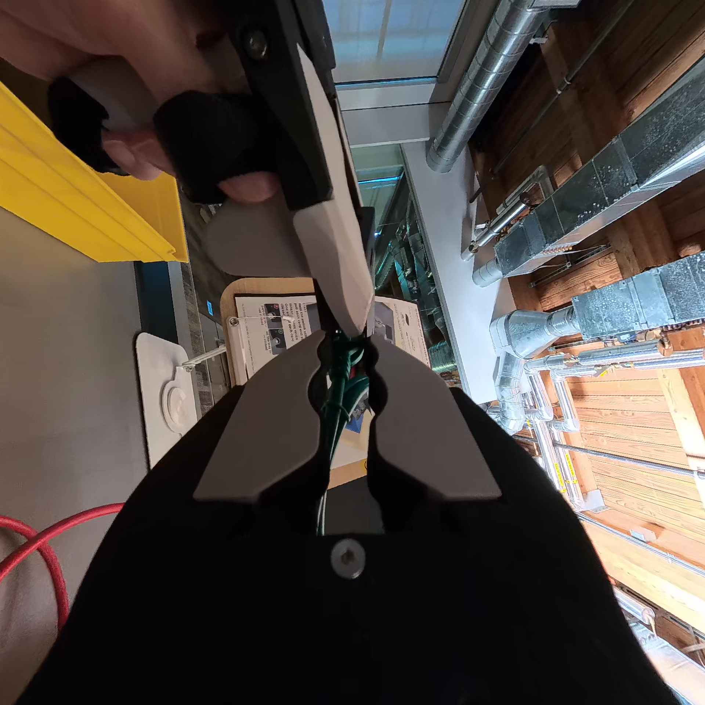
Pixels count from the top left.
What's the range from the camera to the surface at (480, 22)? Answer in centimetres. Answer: 253.9 cm
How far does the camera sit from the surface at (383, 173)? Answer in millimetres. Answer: 4265 mm
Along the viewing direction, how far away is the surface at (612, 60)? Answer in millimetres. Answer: 2089 mm
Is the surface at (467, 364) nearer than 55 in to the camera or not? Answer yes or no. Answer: No
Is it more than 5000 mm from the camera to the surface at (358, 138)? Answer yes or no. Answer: No
